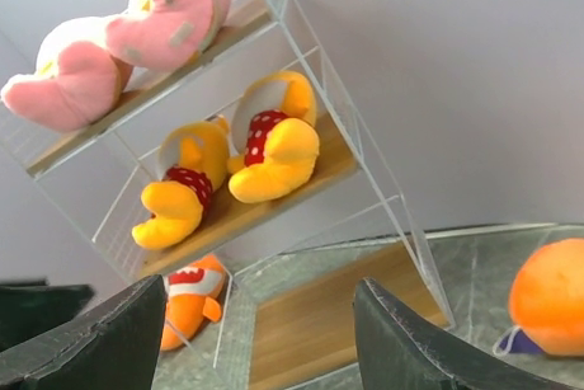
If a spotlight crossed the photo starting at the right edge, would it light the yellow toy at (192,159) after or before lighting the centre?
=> after
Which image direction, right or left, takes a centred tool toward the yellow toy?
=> left
